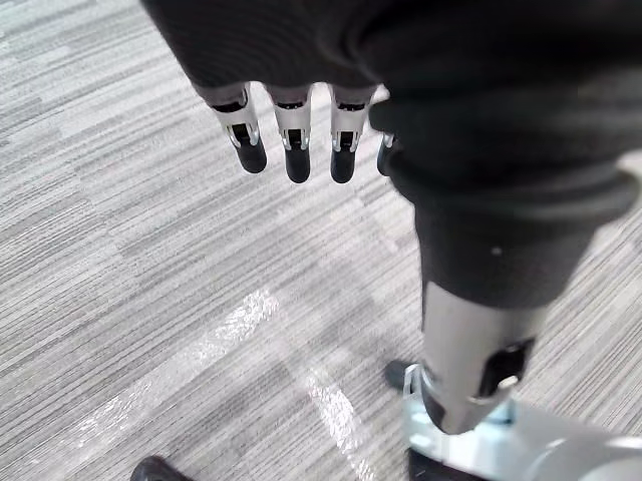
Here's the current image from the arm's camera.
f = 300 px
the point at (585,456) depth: 9.3 in
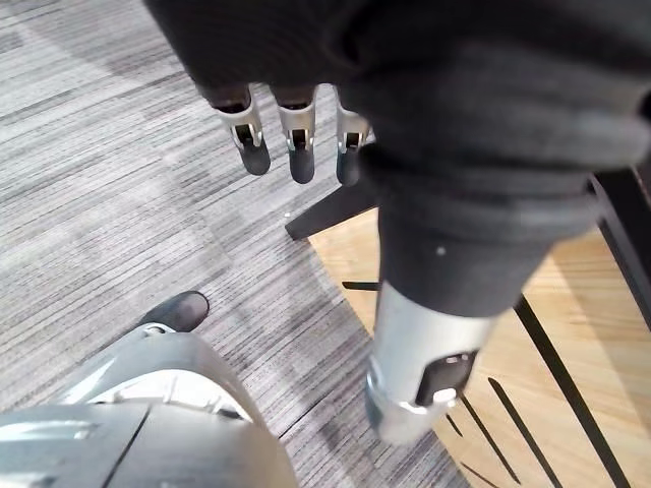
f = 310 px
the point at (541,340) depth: 11.1 in
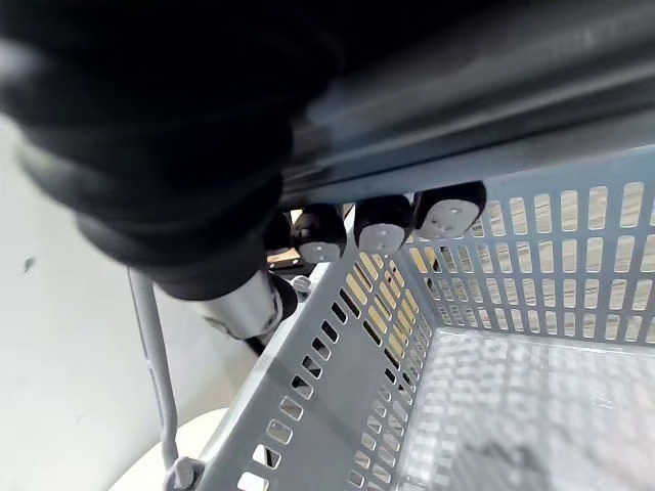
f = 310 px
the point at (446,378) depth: 12.5 in
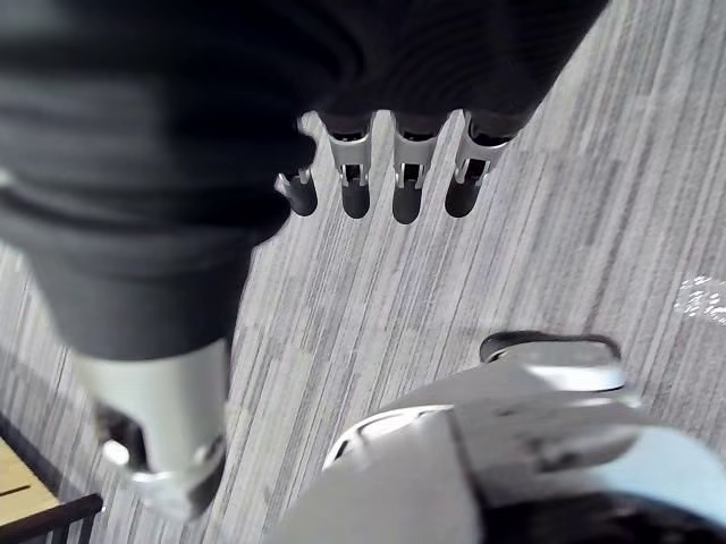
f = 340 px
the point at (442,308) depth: 24.2 in
